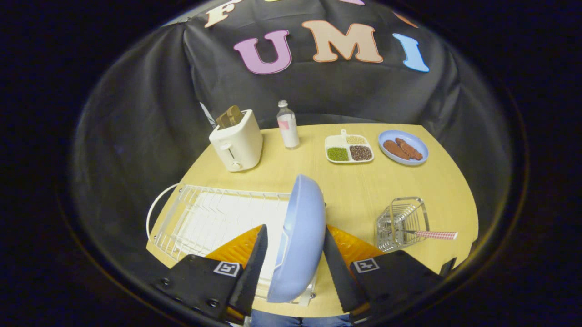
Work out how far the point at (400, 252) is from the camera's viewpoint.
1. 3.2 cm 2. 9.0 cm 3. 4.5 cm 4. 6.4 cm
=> 4
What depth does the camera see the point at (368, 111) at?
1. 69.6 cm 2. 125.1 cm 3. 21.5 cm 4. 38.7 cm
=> 1
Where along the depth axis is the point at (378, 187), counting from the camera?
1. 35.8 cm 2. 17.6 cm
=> 1
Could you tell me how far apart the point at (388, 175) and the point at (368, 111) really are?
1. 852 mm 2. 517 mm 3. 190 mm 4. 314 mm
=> 2
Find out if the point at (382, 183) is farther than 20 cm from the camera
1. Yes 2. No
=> 1
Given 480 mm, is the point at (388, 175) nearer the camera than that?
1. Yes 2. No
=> 1
